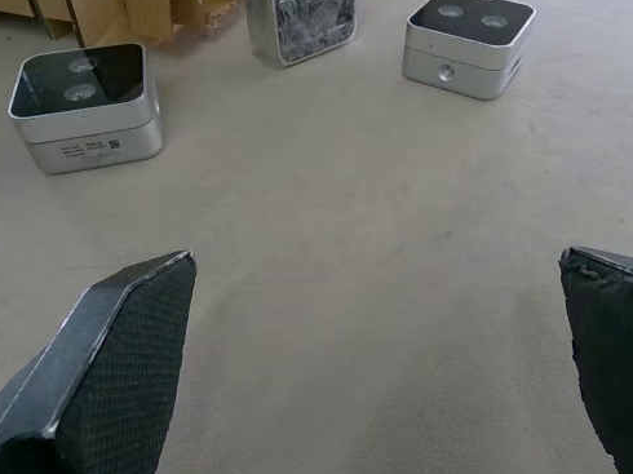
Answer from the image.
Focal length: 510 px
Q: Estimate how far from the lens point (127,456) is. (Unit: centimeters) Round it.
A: 7 centimeters
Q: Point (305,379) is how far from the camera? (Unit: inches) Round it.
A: 5 inches
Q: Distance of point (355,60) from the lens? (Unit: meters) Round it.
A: 0.22 meters
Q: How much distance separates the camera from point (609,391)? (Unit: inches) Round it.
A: 3 inches
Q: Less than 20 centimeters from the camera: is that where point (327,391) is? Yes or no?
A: Yes
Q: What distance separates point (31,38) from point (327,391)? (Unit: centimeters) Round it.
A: 22 centimeters
